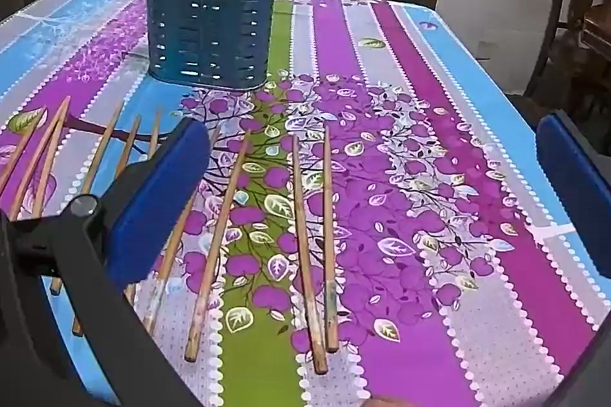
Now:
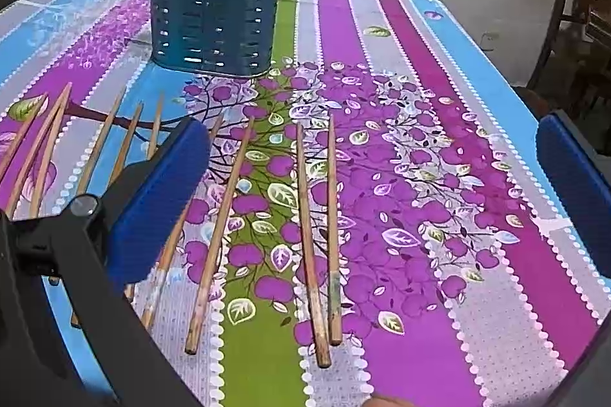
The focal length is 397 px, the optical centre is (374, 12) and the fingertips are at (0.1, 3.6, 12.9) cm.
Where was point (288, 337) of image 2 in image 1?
[286, 345]
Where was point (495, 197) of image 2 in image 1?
[489, 206]
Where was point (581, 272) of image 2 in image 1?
[576, 279]
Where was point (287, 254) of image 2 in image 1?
[284, 264]
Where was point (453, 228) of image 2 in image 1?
[448, 237]
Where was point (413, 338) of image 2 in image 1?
[409, 345]
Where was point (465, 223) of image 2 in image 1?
[460, 232]
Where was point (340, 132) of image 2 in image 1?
[336, 144]
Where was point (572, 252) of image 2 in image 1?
[567, 259]
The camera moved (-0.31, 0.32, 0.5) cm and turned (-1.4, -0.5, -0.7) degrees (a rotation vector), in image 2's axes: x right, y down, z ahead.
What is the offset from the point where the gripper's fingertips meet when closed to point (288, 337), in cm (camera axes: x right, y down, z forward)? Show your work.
Match in image 1: (286, 345)
Lens distortion: too large to triangulate
Depth by eye ≈ 16.7 cm
Right of the camera ≈ -4.9 cm
Down from the camera ≈ 18.8 cm
From the fingertips = (right, down, depth) - fingertips = (-4.9, 18.8, 16.7) - (0.1, 3.6, 12.9) = (-5.0, 15.2, 3.8) cm
If I closed now, would that point be between the fingertips? no
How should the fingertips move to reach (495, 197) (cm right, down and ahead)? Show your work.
Match in image 1: (489, 206)
Lens distortion: too large to triangulate
Depth by eye ≈ 31.6 cm
Right of the camera ≈ 10.9 cm
Down from the camera ≈ 16.6 cm
From the fingertips = (right, down, depth) - fingertips = (10.9, 16.6, 31.6) - (0.1, 3.6, 12.9) = (10.8, 13.0, 18.7) cm
If I closed now, would that point be between the fingertips? no
